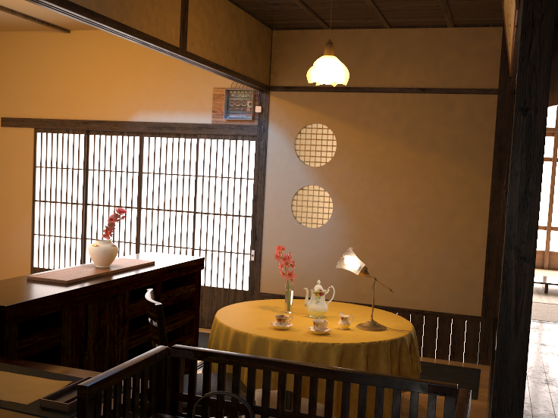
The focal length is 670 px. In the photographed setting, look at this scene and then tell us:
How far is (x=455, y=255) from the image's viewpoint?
20.1ft

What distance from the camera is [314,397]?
2.49m

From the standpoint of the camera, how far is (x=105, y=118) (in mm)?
7220

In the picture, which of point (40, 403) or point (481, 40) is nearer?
point (40, 403)

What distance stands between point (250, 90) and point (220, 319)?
10.0ft

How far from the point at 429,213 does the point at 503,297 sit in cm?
395

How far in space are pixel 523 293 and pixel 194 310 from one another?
3211 millimetres

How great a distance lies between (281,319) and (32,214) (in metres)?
4.51

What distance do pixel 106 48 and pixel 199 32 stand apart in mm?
2481

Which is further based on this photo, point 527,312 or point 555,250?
point 555,250

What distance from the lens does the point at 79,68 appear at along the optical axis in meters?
7.30

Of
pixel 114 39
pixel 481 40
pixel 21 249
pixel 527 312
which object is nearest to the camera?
pixel 527 312

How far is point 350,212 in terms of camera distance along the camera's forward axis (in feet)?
21.1

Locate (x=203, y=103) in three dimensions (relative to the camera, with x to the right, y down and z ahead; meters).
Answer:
(-0.77, -1.07, 6.86)

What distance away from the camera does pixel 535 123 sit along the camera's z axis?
225 centimetres

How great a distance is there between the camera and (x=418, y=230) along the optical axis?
6226 millimetres

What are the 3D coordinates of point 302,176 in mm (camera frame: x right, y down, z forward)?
(233, -321, 6558)

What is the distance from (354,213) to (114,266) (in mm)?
2753

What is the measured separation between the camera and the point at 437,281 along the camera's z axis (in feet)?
20.3

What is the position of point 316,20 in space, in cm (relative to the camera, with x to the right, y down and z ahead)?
(34, -170, 606)

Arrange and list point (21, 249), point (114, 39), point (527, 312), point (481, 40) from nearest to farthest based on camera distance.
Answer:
1. point (527, 312)
2. point (481, 40)
3. point (114, 39)
4. point (21, 249)

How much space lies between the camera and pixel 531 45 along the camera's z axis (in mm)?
2246
